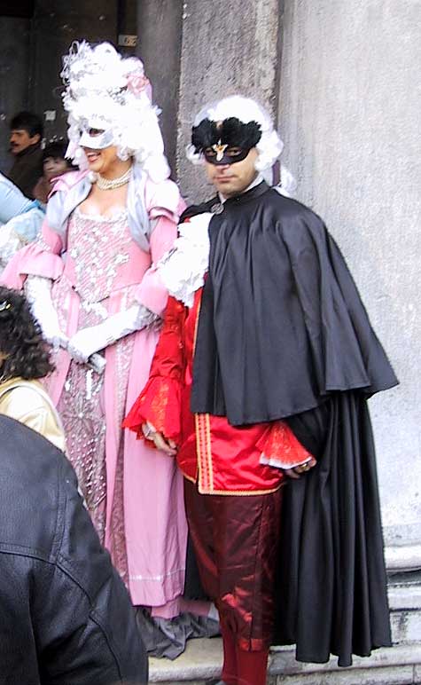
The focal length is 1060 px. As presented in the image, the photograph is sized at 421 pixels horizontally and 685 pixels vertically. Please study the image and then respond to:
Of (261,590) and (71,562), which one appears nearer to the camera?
(71,562)

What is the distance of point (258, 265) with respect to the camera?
2977mm

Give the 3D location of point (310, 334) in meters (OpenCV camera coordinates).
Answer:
(0.28, -0.02, 2.93)

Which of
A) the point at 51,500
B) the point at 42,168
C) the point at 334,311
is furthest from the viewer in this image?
the point at 42,168

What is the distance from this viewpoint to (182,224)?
3.18 meters

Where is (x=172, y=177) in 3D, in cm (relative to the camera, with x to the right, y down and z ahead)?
(-13, -59, 376)

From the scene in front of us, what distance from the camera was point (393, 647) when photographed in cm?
354

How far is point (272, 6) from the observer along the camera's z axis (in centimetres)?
352

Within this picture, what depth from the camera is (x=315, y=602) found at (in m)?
3.06

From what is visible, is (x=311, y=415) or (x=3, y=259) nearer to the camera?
(x=311, y=415)

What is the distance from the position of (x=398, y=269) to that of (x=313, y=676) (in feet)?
4.51

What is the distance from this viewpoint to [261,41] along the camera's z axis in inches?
138

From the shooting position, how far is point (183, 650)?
3.48 meters

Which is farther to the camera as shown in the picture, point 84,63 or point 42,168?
point 42,168

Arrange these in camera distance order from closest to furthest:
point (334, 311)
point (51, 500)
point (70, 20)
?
1. point (51, 500)
2. point (334, 311)
3. point (70, 20)

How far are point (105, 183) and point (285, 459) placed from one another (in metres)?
1.07

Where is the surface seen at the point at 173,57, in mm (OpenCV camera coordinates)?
(-130, -995, 3713)

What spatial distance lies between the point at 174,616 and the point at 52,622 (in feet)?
6.55

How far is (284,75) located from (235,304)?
959 mm

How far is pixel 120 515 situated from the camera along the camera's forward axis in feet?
11.2

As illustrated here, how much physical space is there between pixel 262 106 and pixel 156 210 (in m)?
0.55

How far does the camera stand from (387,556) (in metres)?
3.59

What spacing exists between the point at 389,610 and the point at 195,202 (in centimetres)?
149
